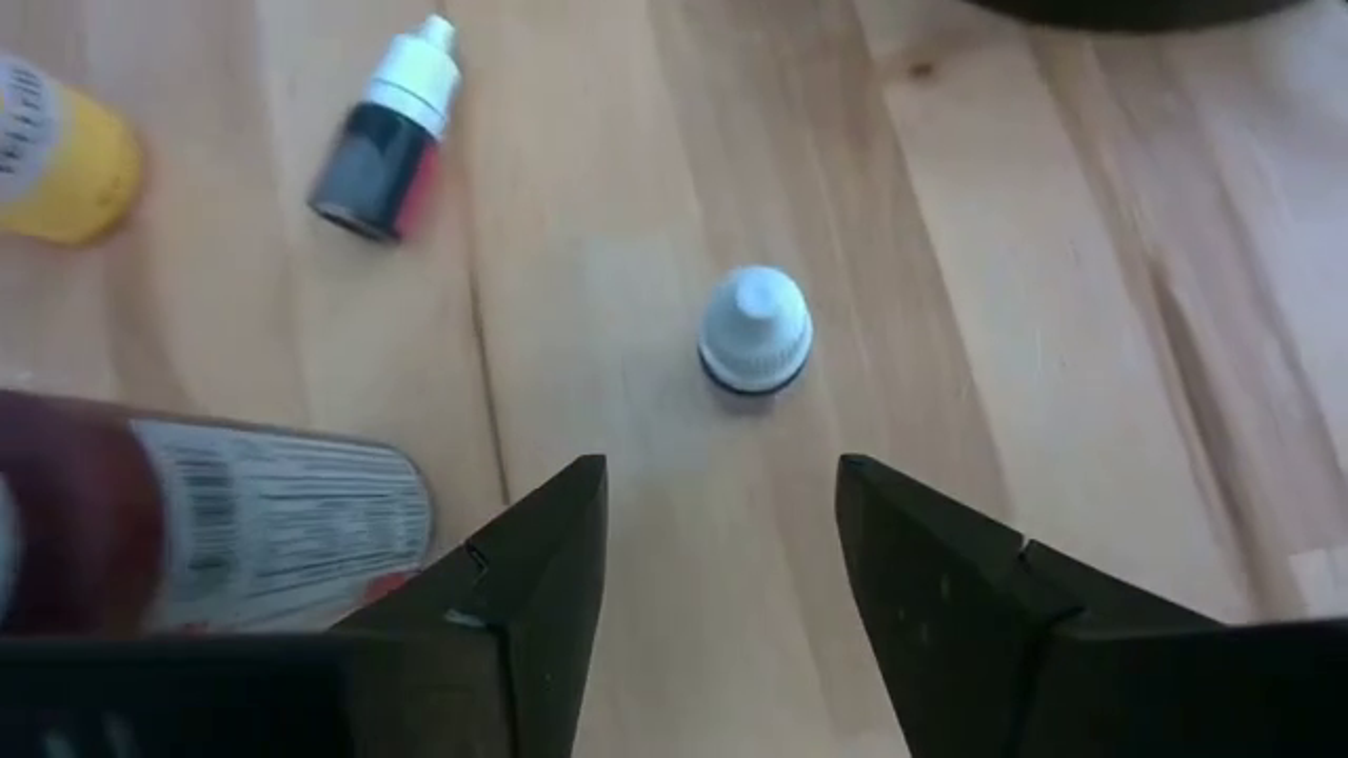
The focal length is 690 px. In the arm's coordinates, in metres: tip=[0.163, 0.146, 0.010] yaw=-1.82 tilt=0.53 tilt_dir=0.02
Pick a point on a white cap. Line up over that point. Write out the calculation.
White cap: pixel (755, 337)
Going straight down, the gripper lands at: (746, 489)
Error right in the picture ≈ 0.004 m
Error up in the picture ≈ 0.023 m
Picture right, in the arm's axes = (cos(yaw), sin(yaw)) = (cos(-1.82), sin(-1.82)) = (-0.247, -0.969)
Picture up, in the arm's axes = (-sin(yaw), cos(yaw)) = (0.969, -0.247)
Move = error right * picture right + error up * picture up = 0.004 * (-0.247, -0.969) + 0.023 * (0.969, -0.247) = (0.021, -0.010) m
Goal = tip + move = (0.163, 0.146) + (0.021, -0.010) = (0.184, 0.136) m
Distance to move = sqrt(0.021^2 + (-0.010)^2) = 0.023 m
Already lined up (within 0.02 m)? 0.023 >= 0.02, so no
